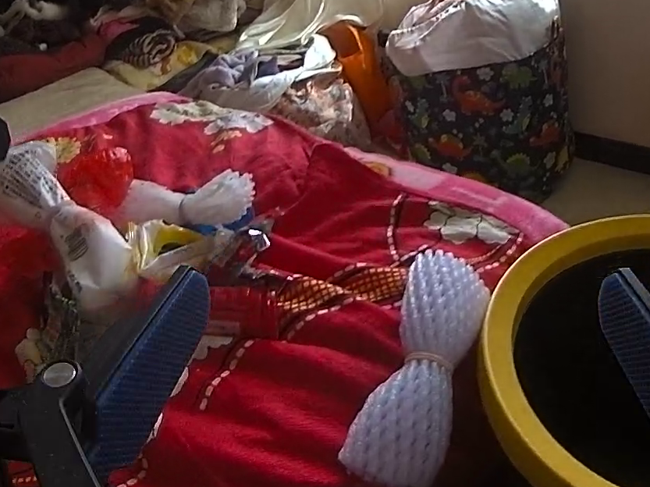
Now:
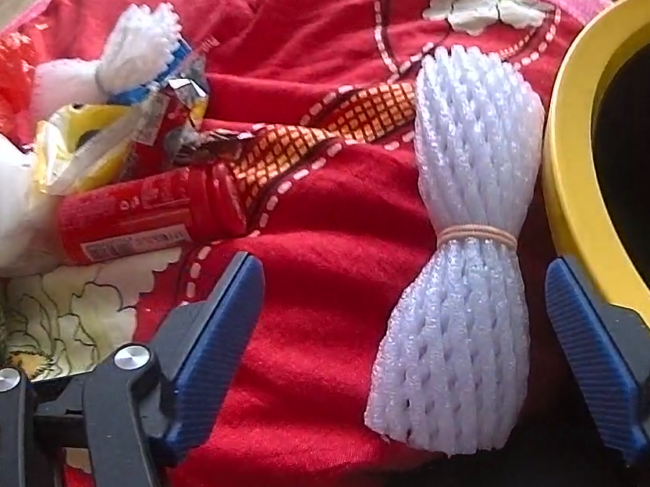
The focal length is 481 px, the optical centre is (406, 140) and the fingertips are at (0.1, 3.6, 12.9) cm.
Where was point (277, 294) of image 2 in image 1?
[294, 378]
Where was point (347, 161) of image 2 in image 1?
[355, 309]
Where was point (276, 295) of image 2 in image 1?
[293, 378]
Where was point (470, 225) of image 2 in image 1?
[425, 353]
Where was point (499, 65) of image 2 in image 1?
[463, 266]
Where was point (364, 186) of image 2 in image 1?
[363, 326]
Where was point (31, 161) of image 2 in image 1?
[130, 248]
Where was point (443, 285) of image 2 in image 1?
[403, 381]
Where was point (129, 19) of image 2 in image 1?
[225, 178]
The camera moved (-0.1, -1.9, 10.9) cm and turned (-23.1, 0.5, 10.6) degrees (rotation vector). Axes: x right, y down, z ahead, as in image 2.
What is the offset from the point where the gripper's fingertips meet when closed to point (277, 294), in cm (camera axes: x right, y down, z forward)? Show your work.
Match in image 1: (294, 378)
Lens distortion: too large to triangulate
Depth ≈ 16.5 cm
Right of the camera ≈ -4.7 cm
Down from the camera ≈ 5.7 cm
Offset = (right, down, depth) - fingertips = (-4.7, 5.7, 16.5) - (0.1, 3.6, 12.9) = (-4.8, 2.1, 3.6) cm
Would closing now pinch that exact spot? no
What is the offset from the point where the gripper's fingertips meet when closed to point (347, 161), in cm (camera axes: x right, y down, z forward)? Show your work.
Match in image 1: (355, 309)
Lens distortion: too large to triangulate
Depth ≈ 19.6 cm
Right of the camera = (x - centre x) * depth / focal length = (347 - 406) * 19.6 / 481 = -2.4 cm
Down from the camera = (y - centre y) * depth / focal length = (161 - 140) * 19.6 / 481 = 0.9 cm
Offset = (right, down, depth) - fingertips = (-2.4, 0.9, 19.6) - (0.1, 3.6, 12.9) = (-2.5, -2.7, 6.7) cm
Would closing now pinch that exact spot? no
